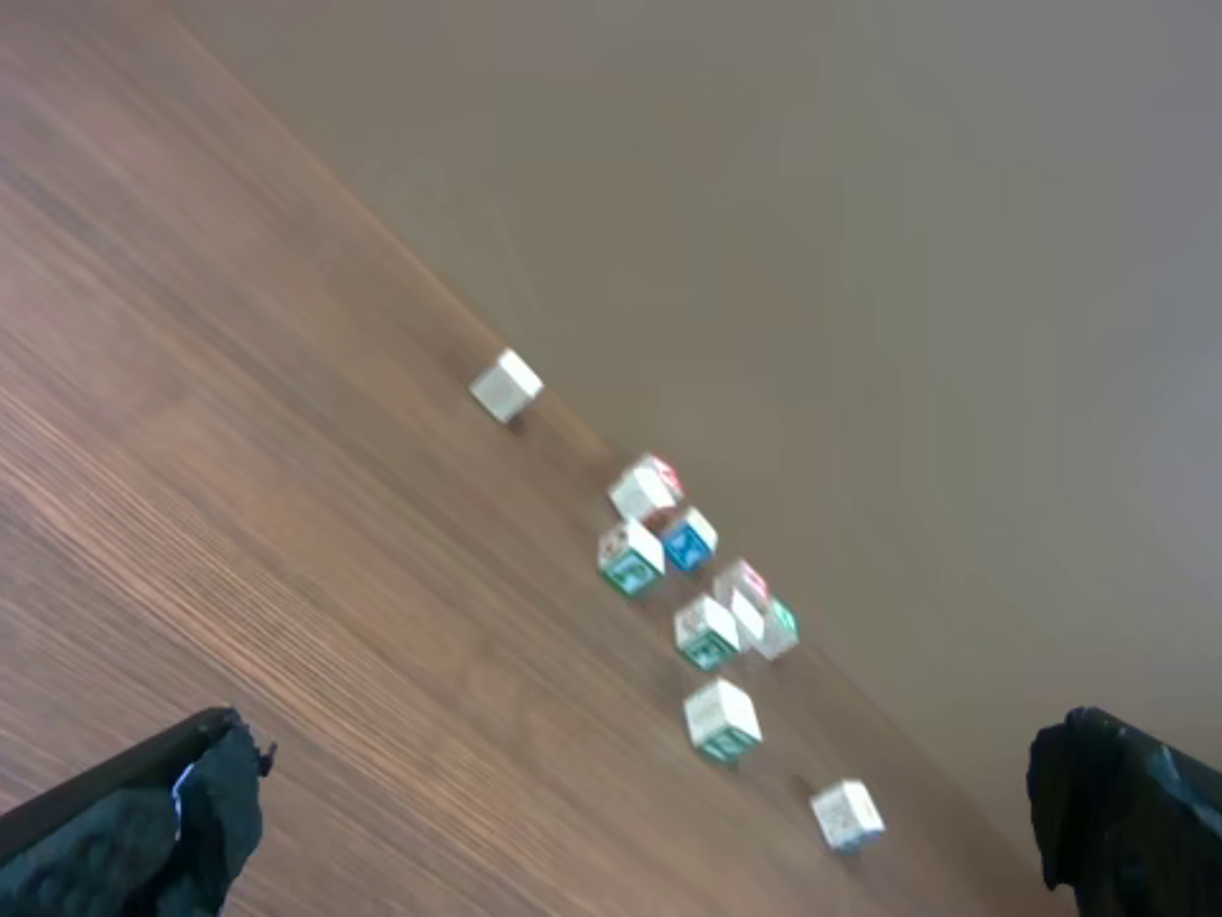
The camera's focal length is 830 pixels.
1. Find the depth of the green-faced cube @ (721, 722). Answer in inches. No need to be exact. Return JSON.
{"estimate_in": 18}
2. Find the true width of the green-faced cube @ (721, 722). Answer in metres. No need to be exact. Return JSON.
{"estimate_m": 0.04}
